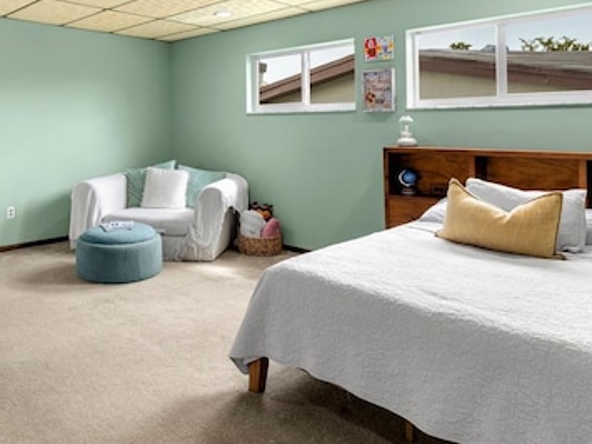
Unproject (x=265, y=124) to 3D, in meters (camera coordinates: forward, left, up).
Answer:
(5.43, 0.33, 1.02)

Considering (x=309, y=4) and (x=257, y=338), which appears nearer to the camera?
(x=257, y=338)

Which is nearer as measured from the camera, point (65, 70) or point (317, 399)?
point (317, 399)

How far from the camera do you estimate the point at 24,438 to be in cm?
201

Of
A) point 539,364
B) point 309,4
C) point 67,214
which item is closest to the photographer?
point 539,364

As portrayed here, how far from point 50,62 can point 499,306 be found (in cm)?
492

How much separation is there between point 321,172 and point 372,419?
2.97 meters

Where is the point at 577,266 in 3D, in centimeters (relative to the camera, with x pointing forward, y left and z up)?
(258, -122, -19)

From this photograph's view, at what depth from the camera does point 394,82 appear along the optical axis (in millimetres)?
4467

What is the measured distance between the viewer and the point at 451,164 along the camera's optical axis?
4187mm

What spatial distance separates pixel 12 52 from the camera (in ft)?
15.6

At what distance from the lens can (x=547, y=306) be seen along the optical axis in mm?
2018

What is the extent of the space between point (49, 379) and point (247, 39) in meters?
4.11

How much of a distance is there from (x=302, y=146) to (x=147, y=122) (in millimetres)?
2173

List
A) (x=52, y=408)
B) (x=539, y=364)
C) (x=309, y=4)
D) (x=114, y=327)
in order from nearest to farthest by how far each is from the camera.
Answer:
(x=539, y=364)
(x=52, y=408)
(x=114, y=327)
(x=309, y=4)

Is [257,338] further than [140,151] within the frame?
No

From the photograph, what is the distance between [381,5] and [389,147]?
1264mm

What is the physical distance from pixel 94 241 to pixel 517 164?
317cm

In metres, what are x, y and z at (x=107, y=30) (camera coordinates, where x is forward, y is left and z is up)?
(5.45, 2.09, 2.12)

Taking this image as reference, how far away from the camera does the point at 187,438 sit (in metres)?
2.11

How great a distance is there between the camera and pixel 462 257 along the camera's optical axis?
2.69 m

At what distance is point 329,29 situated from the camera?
4.84 meters

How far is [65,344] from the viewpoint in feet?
9.49
